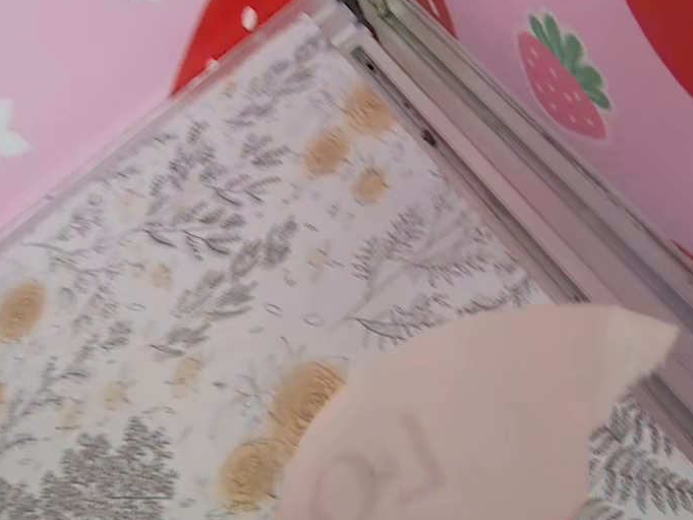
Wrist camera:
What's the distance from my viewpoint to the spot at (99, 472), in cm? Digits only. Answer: 36.2
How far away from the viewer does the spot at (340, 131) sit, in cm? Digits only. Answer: 40.3
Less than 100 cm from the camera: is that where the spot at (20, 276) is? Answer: yep
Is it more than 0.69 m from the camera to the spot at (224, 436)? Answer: nope
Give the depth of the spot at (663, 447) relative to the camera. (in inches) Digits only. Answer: 11.0
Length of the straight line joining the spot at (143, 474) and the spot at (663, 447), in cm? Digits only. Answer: 24.0
